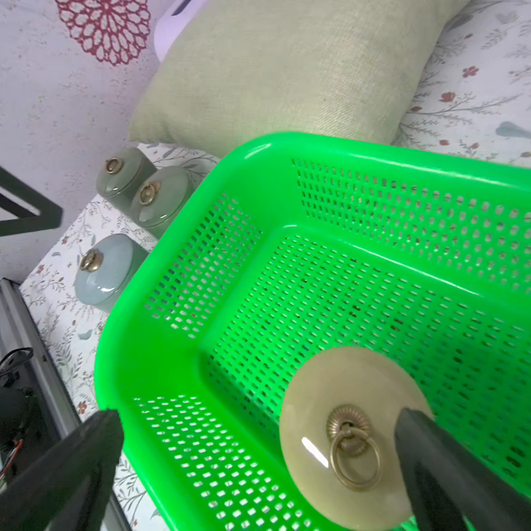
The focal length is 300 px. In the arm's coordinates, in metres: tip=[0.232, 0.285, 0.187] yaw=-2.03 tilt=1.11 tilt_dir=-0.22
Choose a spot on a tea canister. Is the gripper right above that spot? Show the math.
Tea canister: pixel (352, 437)
Where the gripper would land: (322, 446)
Offset right in the image ≈ 0.015 m
Offset up in the image ≈ 0.003 m
Image right, in the arm's axes = (cos(yaw), sin(yaw)) = (cos(-2.03), sin(-2.03)) = (-0.443, -0.896)
Image up, in the arm's axes = (-sin(yaw), cos(yaw)) = (0.896, -0.443)
Move = offset right × image right + offset up × image up = 0.015 × (-0.443, -0.896) + 0.003 × (0.896, -0.443) = (-0.004, -0.015) m
New position = tip + move = (0.232, 0.285) + (-0.004, -0.015) = (0.228, 0.270) m
Length of the move = √((-0.004)² + (-0.015)²) = 0.016 m
Lined up (within 0.02 m)? 0.016 < 0.02, so yes
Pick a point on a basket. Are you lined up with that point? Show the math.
Basket: pixel (388, 153)
Where the gripper would land: (322, 446)
Offset right in the image ≈ 0.070 m
Offset up in the image ≈ 0.172 m
Image right, in the arm's axes = (cos(yaw), sin(yaw)) = (cos(-2.03), sin(-2.03)) = (-0.443, -0.896)
Image up, in the arm's axes = (-sin(yaw), cos(yaw)) = (0.896, -0.443)
Move = offset right × image right + offset up × image up = 0.070 × (-0.443, -0.896) + 0.172 × (0.896, -0.443) = (0.123, -0.139) m
New position = tip + move = (0.232, 0.285) + (0.123, -0.139) = (0.355, 0.146) m
Length of the move = √(0.123² + (-0.139)²) = 0.186 m
Lined up (within 0.02 m)? 0.186 ≥ 0.02, so no
